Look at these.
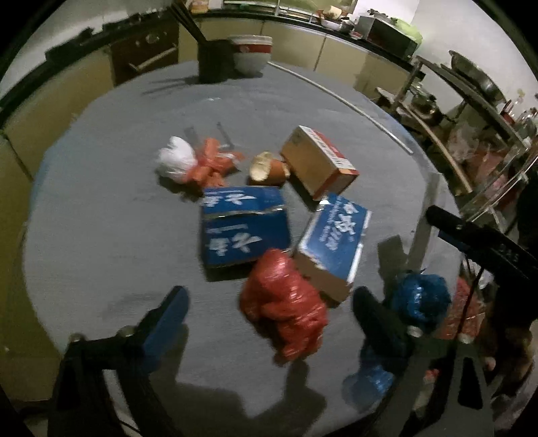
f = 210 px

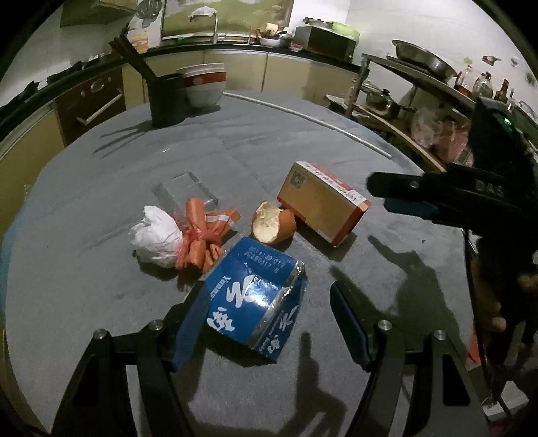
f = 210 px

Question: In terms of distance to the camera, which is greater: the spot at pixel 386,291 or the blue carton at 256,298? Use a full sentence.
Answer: Comparing the spot at pixel 386,291 with the blue carton at 256,298, the object at greater depth is the spot at pixel 386,291.

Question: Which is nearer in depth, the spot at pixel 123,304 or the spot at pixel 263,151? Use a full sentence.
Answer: Checking the spot at pixel 123,304 against the spot at pixel 263,151, the one with less depth is the spot at pixel 123,304.

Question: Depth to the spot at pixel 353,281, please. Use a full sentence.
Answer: The spot at pixel 353,281 lies at roughly 18.4 centimetres from the camera.

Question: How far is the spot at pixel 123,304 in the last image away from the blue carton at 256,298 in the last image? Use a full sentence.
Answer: The real-world distance between the spot at pixel 123,304 in the last image and the blue carton at 256,298 in the last image is approximately 11.8 centimetres.

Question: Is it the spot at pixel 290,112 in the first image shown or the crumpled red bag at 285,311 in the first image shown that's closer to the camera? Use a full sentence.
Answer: The nearer to the camera, of the spot at pixel 290,112 in the first image shown and the crumpled red bag at 285,311 in the first image shown, is the crumpled red bag at 285,311 in the first image shown.

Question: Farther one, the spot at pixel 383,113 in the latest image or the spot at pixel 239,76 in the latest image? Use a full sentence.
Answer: Between the spot at pixel 383,113 in the latest image and the spot at pixel 239,76 in the latest image, the object deeper in the scene is the spot at pixel 239,76 in the latest image.

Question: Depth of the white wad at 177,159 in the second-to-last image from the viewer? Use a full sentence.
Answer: The camera sees the white wad at 177,159 in the second-to-last image at a depth of 19.1 centimetres.

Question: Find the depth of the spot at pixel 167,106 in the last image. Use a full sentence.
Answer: The camera sees the spot at pixel 167,106 in the last image at a depth of 31.2 centimetres.

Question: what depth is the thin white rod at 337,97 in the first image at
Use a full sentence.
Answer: The picture puts the thin white rod at 337,97 in the first image at a depth of 43.2 centimetres.

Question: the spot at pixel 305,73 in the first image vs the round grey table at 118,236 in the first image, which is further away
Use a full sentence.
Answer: Comparing how far the spot at pixel 305,73 in the first image and the round grey table at 118,236 in the first image are from the camera, the farther is the spot at pixel 305,73 in the first image.

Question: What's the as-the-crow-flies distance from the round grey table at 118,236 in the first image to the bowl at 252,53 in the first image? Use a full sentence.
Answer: Going straight from the round grey table at 118,236 in the first image to the bowl at 252,53 in the first image covers 45.5 centimetres.

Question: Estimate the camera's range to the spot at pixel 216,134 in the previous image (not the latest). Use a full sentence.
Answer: Relative to the camera, the spot at pixel 216,134 in the previous image (not the latest) sits at a depth of 27.1 centimetres.

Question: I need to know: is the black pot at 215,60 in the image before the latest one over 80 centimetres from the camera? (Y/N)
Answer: N.

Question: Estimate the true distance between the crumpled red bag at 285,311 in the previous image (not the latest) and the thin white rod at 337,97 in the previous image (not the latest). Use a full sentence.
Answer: The thin white rod at 337,97 in the previous image (not the latest) lies at a distance from the crumpled red bag at 285,311 in the previous image (not the latest) of about 52.5 centimetres.

